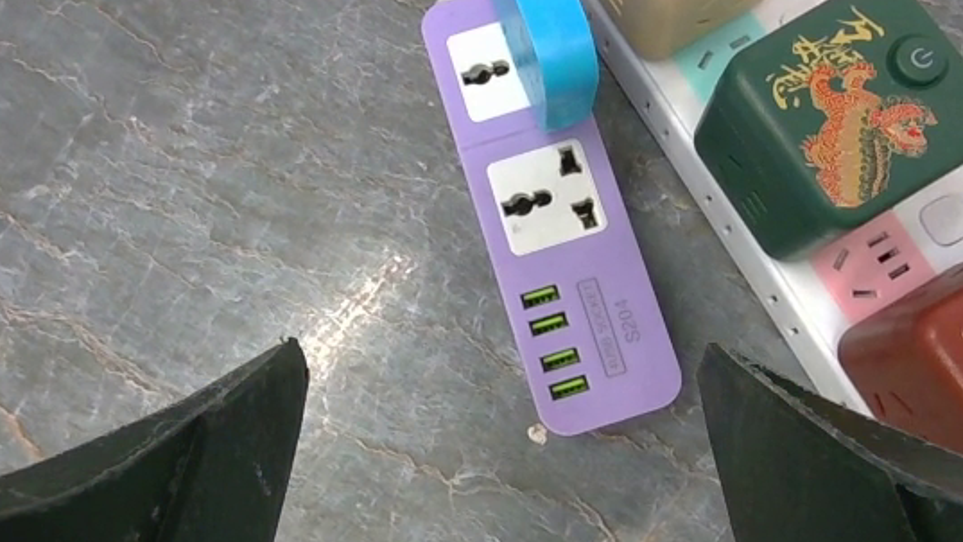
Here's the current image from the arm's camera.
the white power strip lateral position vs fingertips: 149 millimeters right
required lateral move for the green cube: Right
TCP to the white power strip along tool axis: 78 millimeters
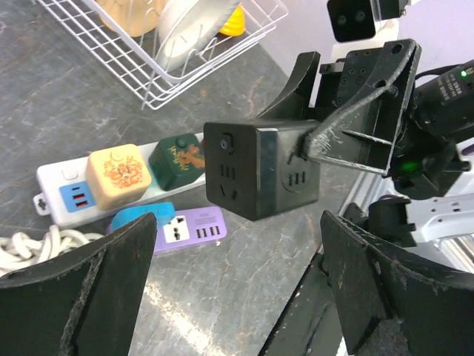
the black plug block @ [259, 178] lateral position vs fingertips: 12 millimeters right
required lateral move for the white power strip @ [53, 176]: Left
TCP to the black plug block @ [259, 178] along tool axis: 28 millimeters
